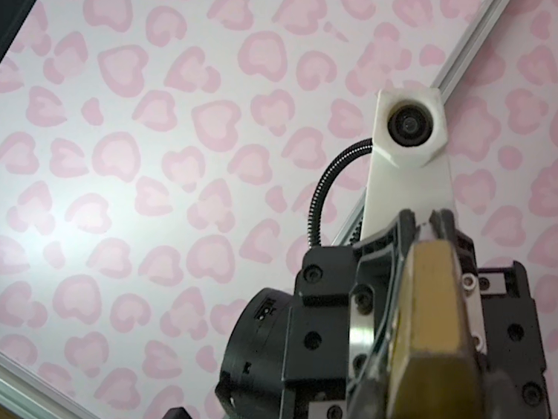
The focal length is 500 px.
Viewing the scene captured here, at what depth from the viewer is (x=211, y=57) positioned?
760 millimetres

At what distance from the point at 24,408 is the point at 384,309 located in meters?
0.814

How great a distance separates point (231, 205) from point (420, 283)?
702 millimetres

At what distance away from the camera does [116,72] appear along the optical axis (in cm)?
80.0

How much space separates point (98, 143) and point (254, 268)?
0.926ft

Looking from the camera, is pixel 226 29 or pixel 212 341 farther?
pixel 212 341

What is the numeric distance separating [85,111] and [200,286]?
29.1 cm

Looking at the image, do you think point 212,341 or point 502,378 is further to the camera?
point 212,341

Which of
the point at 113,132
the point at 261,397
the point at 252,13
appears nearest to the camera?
the point at 261,397

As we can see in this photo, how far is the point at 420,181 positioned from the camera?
23.0cm

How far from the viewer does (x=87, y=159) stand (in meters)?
0.836

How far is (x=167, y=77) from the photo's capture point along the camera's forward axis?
783 mm

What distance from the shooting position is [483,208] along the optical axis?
695 millimetres

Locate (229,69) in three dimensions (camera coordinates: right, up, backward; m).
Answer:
(-0.067, 0.191, -0.756)

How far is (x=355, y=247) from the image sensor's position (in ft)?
0.693

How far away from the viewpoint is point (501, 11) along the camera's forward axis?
59.7 cm

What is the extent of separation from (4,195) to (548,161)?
0.792 meters

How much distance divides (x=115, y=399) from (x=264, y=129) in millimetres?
431

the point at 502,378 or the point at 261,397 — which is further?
the point at 261,397

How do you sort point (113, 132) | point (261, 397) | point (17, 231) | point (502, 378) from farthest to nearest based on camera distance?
point (17, 231), point (113, 132), point (261, 397), point (502, 378)

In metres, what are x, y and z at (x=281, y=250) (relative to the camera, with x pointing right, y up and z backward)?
(0.012, -0.053, -0.784)

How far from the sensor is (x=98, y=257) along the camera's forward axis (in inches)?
33.79

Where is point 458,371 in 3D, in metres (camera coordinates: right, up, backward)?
(0.028, -0.024, -0.079)
